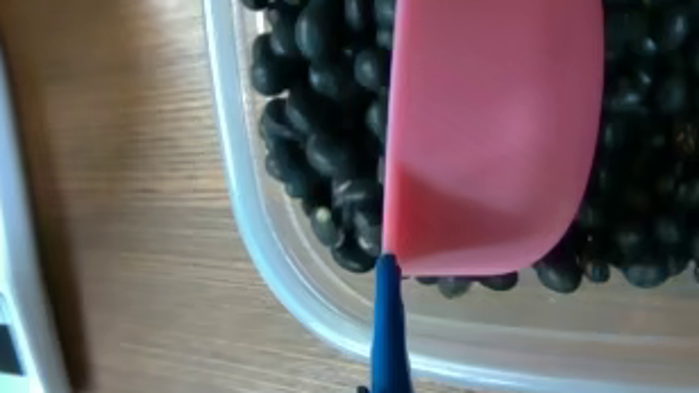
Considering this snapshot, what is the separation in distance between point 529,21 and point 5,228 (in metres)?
0.255

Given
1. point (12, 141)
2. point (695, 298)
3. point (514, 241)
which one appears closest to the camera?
point (514, 241)

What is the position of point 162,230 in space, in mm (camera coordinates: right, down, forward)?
(-71, 13, 287)

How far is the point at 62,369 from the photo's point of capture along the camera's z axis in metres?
0.325

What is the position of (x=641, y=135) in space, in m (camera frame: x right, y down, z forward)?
(0.059, -0.012, 0.144)

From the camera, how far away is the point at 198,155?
0.269 meters

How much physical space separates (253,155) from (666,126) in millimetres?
87

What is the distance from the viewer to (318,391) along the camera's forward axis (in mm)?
260

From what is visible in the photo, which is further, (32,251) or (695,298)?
(32,251)

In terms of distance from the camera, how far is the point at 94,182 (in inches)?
11.92

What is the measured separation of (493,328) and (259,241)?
53 millimetres

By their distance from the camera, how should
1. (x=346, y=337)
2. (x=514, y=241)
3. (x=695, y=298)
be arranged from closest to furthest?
1. (x=514, y=241)
2. (x=346, y=337)
3. (x=695, y=298)

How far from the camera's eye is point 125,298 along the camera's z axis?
0.306m

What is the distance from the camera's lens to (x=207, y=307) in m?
0.282

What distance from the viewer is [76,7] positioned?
28.9cm

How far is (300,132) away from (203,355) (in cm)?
16.2

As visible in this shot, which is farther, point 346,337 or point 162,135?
point 162,135

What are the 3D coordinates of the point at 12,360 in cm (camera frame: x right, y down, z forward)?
(-14.1, 6.8, 32.2)

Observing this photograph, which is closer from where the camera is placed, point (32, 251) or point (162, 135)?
point (162, 135)

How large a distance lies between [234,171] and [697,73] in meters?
0.097

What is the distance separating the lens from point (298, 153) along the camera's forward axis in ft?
0.503

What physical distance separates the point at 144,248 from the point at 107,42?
8.0 centimetres

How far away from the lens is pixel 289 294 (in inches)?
6.25
